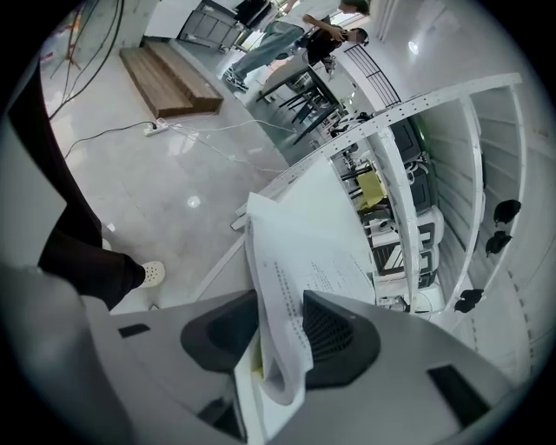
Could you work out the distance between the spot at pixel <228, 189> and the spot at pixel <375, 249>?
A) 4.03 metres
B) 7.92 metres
A) 4.03 metres
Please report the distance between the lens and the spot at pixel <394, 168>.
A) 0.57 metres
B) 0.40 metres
B) 0.40 metres
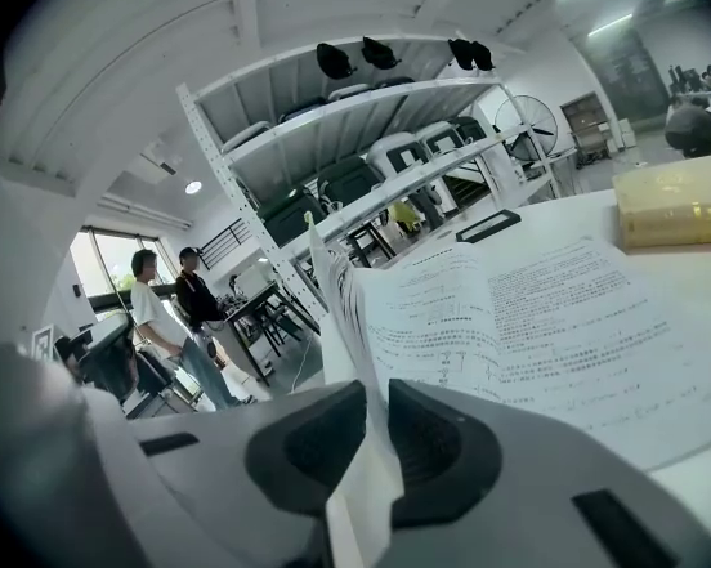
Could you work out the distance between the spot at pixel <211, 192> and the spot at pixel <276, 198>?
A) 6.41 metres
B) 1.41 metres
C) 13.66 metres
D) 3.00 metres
A) 6.41 metres
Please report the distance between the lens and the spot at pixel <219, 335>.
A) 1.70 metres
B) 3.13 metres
A) 1.70 metres
